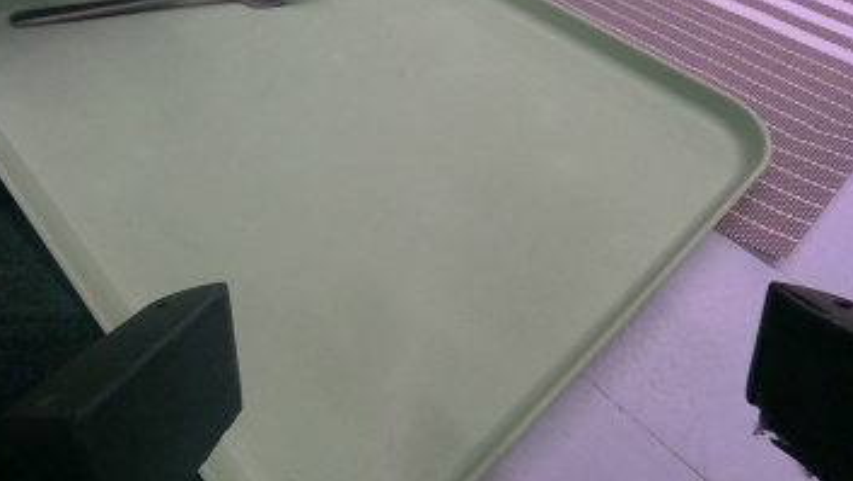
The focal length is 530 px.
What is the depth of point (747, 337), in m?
0.20
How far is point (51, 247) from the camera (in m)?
0.20
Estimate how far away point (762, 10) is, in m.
0.30
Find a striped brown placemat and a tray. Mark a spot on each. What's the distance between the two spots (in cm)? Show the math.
Striped brown placemat: at (820, 49), depth ≈ 28.5 cm
Tray: at (392, 151), depth ≈ 24.5 cm
Offset across the image ≈ 23.9 cm
Depth offset = 28.5 - 24.5 = 4.0 cm
Total distance = √(offset across the image² + depth offset²) = √(23.9² + 4.0²) = 24.2 cm
